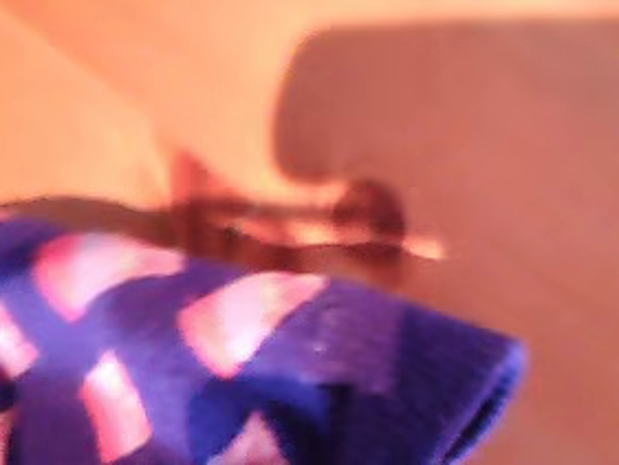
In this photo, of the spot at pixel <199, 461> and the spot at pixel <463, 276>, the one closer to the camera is the spot at pixel <199, 461>.
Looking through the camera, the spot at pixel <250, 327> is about 13.9 centimeters away.
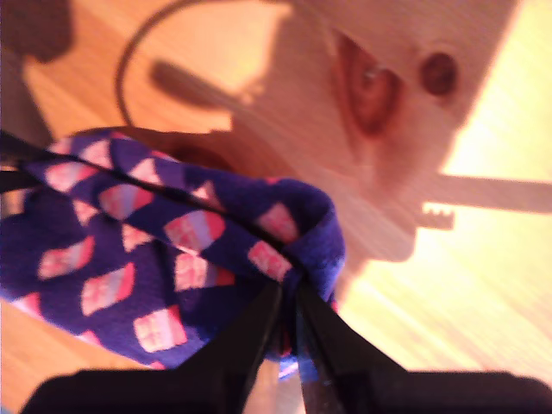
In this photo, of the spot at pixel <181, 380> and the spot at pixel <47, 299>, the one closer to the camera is the spot at pixel <181, 380>.
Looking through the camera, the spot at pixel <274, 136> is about 16.5 centimeters away.
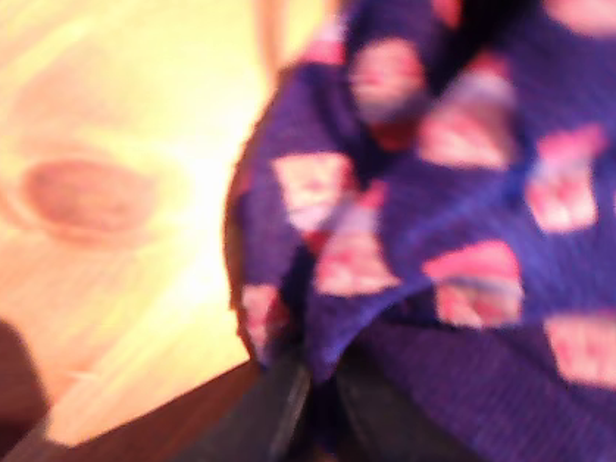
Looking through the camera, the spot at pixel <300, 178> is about 13.0 centimeters away.
